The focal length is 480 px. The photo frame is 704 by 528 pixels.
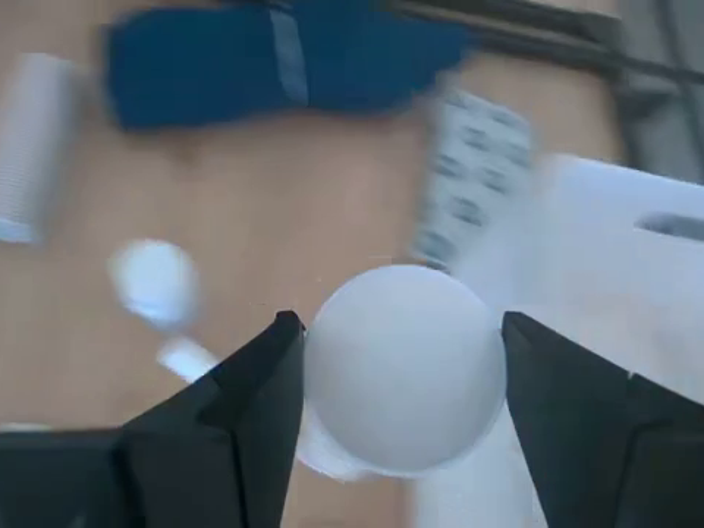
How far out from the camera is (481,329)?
9.9cm

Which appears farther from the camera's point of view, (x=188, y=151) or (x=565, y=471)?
(x=188, y=151)

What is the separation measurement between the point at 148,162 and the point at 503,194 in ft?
1.125

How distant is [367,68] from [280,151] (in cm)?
11.7

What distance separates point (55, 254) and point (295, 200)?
213 millimetres

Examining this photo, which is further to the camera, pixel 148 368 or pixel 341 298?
pixel 148 368

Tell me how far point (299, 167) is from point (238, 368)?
41.1 centimetres

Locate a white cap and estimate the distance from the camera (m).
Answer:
[399, 365], 0.099 m

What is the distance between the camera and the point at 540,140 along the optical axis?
561mm

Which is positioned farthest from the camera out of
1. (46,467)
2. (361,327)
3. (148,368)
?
(148,368)

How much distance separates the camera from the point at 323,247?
0.448 metres

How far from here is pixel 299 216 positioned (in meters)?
0.452

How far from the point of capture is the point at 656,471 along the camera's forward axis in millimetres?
53

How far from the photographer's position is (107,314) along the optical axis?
380mm

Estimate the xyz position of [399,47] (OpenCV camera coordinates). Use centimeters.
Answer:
(4.6, -21.1, 45.8)

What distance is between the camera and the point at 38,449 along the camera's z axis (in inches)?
1.32

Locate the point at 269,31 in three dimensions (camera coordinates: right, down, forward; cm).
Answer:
(-7.6, -21.3, 42.6)

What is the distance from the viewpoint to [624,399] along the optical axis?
0.217 ft
